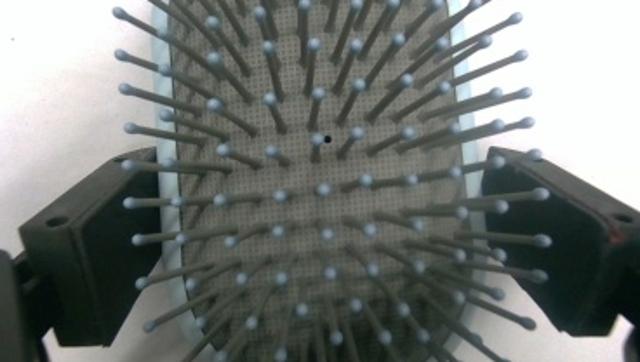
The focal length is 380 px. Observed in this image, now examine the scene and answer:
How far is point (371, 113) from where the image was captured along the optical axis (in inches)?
3.10

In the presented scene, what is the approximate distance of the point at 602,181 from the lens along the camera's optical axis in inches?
4.16

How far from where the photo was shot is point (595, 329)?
6.2cm

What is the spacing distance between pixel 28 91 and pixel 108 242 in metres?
0.063

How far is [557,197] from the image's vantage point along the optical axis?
6.5cm

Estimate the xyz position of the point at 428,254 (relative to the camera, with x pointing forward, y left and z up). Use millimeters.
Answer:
(78, -22, -15)

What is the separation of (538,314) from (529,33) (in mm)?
77

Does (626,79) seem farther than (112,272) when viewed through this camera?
Yes

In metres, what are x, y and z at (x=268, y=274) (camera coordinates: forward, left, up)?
(0.077, 0.011, -0.019)

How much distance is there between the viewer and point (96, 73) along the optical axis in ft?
0.314

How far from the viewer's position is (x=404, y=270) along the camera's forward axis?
78mm

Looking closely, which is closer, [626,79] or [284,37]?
[284,37]

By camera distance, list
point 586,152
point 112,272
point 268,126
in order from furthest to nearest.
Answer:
point 586,152, point 268,126, point 112,272

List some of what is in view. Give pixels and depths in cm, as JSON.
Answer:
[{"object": "light-blue paddle hairbrush", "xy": [322, 190], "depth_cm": 7.8}]

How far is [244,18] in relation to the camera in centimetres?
8.2

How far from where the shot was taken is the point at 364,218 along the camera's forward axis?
0.080 metres

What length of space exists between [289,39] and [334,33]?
0.010m
